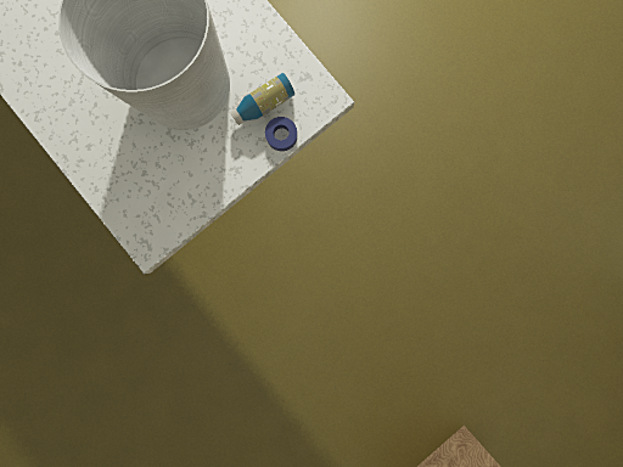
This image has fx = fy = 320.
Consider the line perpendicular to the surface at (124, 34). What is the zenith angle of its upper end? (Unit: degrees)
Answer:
85
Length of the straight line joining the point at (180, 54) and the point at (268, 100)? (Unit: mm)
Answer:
222
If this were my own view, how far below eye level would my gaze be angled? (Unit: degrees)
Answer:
87
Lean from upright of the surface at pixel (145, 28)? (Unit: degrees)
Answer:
5
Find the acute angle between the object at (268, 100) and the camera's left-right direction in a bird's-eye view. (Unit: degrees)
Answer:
33
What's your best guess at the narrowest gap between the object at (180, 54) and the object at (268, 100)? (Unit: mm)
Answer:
26
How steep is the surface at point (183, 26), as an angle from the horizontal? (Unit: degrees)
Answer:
85
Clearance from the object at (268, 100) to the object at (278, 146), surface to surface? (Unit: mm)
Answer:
16
